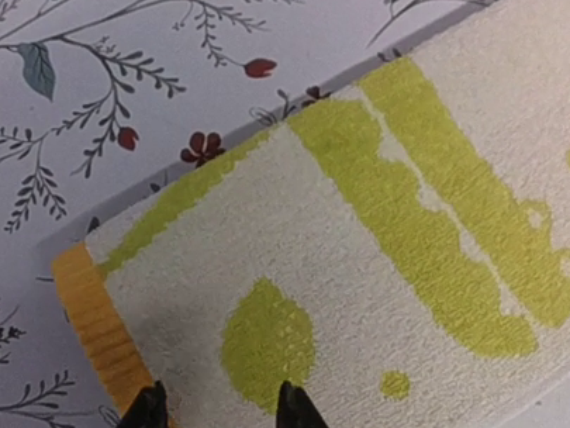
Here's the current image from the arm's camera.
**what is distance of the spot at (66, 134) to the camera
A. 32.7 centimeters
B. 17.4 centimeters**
B

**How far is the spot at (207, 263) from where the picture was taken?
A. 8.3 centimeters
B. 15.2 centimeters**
B

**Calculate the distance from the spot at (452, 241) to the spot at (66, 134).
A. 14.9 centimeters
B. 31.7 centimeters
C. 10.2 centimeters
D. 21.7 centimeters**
A

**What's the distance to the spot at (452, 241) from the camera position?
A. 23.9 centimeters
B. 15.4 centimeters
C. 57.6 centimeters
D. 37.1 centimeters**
B

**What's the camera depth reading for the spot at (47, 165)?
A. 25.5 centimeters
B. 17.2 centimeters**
B

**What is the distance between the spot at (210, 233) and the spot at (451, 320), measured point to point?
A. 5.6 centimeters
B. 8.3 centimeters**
B

